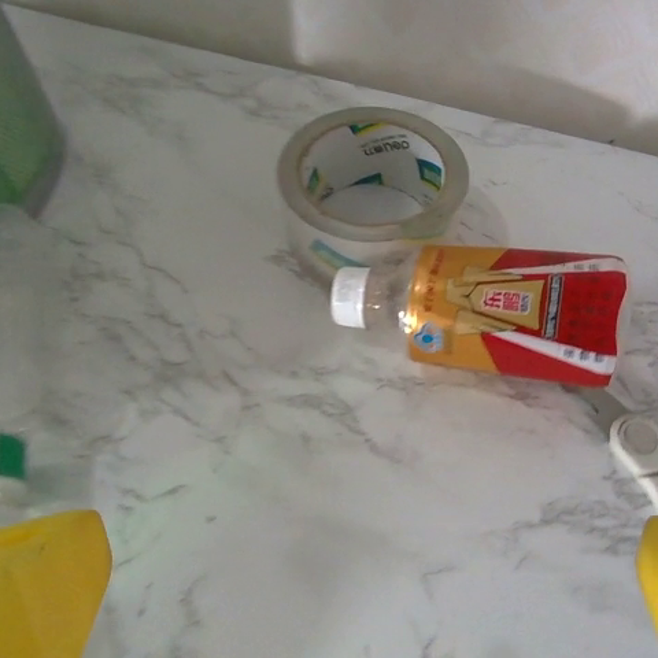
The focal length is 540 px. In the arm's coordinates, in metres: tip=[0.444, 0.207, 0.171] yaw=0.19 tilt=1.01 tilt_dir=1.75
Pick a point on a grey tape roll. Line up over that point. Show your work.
Grey tape roll: at (387, 147)
Spot straight below the gripper: (366, 622)
Offset right in the picture ≈ 0.009 m
Offset up in the picture ≈ 0.246 m
Picture right, in the arm's axes = (cos(yaw), sin(yaw)) = (cos(0.19), sin(0.19)) = (0.982, 0.189)
Picture up, in the arm's axes = (-sin(yaw), cos(yaw)) = (-0.189, 0.982)
Move = offset right · picture right + offset up · picture up = 0.009 · (0.982, 0.189) + 0.246 · (-0.189, 0.982) = (-0.038, 0.243) m
Target = tip + move = (0.444, 0.207) + (-0.038, 0.243) = (0.406, 0.450) m
Length of the move = √((-0.038)² + 0.243²) = 0.246 m
Lined up before moving (within 0.02 m)? 0.246 ≥ 0.02, so no
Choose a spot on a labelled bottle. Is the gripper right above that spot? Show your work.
Labelled bottle: at (532, 314)
Spot straight below the gripper: (366, 622)
Offset right in the picture ≈ 0.067 m
Offset up in the picture ≈ 0.109 m
Picture right, in the arm's axes = (cos(yaw), sin(yaw)) = (cos(0.19), sin(0.19)) = (0.982, 0.189)
Picture up, in the arm's axes = (-sin(yaw), cos(yaw)) = (-0.189, 0.982)
Move = offset right · picture right + offset up · picture up = 0.067 · (0.982, 0.189) + 0.109 · (-0.189, 0.982) = (0.045, 0.120) m
Target = tip + move = (0.444, 0.207) + (0.045, 0.120) = (0.489, 0.327) m
Length of the move = √(0.045² + 0.120²) = 0.128 m
Lined up (within 0.02 m)? 0.128 ≥ 0.02, so no
